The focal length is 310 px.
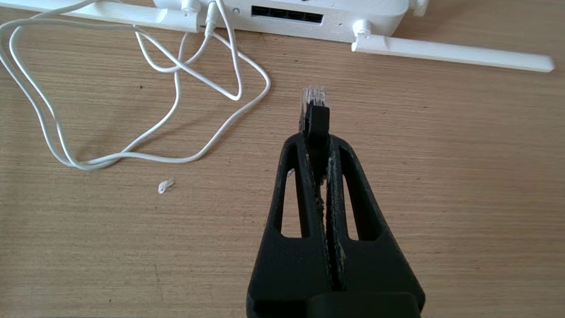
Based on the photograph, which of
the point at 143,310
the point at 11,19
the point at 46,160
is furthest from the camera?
the point at 11,19

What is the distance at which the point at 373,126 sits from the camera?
0.245 m

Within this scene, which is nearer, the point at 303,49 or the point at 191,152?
the point at 191,152

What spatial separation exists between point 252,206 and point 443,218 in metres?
0.134

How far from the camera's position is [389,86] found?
26.2 centimetres

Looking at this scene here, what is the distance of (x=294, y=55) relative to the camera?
0.267 metres

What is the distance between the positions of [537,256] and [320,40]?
0.767ft

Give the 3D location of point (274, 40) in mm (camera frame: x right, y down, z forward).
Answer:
(-7, -104, 273)

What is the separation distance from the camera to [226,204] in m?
0.211

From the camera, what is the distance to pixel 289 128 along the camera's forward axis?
238 millimetres

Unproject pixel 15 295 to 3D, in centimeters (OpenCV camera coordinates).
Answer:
(-15.0, 7.7, 17.9)

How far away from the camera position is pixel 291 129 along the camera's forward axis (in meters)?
0.237

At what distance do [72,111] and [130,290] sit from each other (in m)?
0.137

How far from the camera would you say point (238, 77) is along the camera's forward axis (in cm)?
24.5

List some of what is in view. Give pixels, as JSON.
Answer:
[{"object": "ethernet cable", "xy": [314, 95]}]

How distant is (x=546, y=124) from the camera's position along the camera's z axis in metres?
0.260

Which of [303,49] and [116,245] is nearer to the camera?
[116,245]
